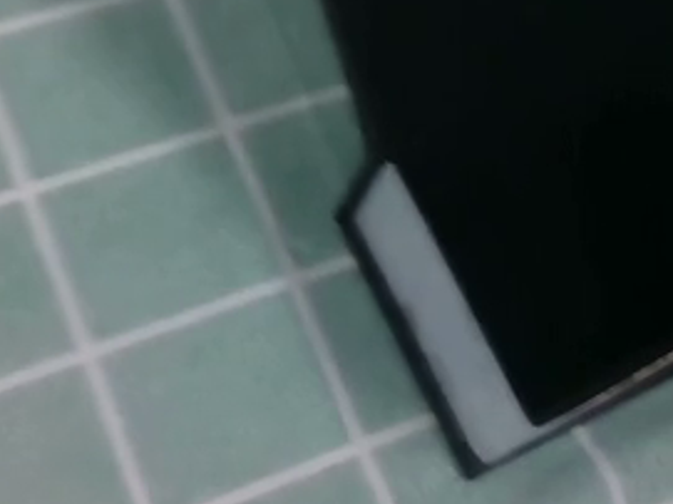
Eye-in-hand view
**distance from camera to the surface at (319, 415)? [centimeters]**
The depth is 32.5 centimeters.

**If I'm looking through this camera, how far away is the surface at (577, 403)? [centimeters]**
Depth: 30.0 centimeters.

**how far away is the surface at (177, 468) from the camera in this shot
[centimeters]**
Roughly 31.4 centimeters.

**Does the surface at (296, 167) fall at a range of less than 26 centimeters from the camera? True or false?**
False

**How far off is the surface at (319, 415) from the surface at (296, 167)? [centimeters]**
Close to 5.8 centimeters.

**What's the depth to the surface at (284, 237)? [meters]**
0.337 meters or so.

